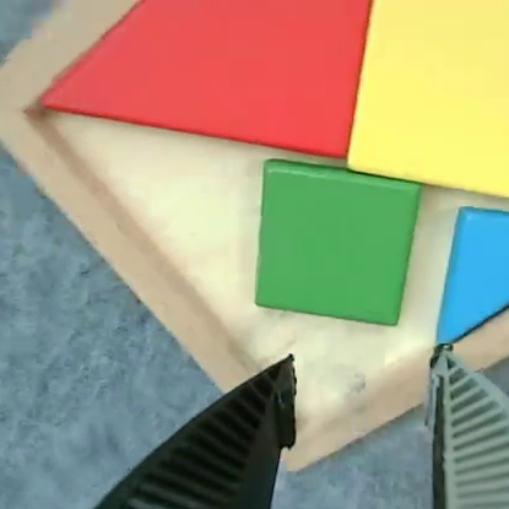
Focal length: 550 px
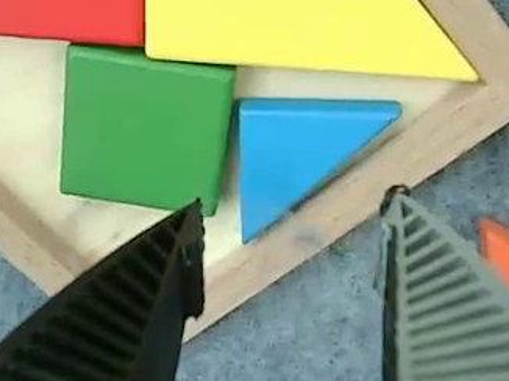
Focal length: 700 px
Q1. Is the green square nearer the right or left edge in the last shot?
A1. Left

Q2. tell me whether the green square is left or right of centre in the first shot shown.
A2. Right

